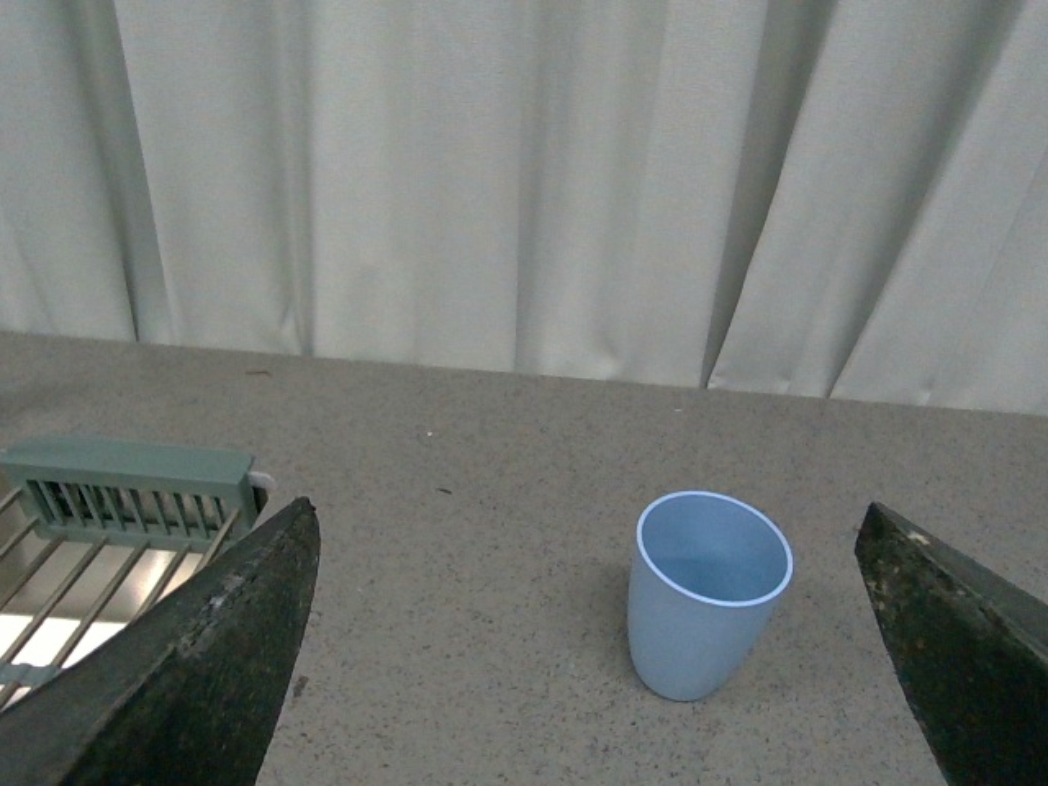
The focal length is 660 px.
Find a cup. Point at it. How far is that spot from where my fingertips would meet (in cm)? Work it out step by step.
Where the fingertips would meet: pixel (589, 521), depth ≈ 10.2 cm
Cup: pixel (711, 573), depth ≈ 38.3 cm
Ahead = object depth − fingertip depth = 38.3 − 10.2 = 28.1 cm
Right of the fingertips ≈ 10.0 cm
Down from the fingertips ≈ 8.2 cm
Straight-line distance = √(ahead² + right² + down²) = √(28.1² + 10.0² + 8.2²) = 30.9 cm
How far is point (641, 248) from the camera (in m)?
0.575
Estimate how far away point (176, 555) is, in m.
0.472
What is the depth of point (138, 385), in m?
0.598
